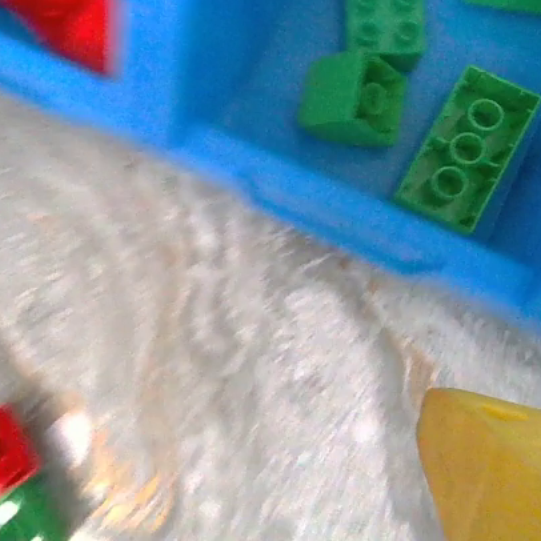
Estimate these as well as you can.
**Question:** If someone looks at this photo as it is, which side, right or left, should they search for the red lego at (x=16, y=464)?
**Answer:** Left

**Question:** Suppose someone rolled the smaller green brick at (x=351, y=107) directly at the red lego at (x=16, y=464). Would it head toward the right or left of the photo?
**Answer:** Left

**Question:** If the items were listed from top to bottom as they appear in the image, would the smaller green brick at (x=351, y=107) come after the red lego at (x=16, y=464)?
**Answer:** No

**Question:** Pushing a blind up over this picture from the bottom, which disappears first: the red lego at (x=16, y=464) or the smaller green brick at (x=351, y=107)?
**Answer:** The red lego

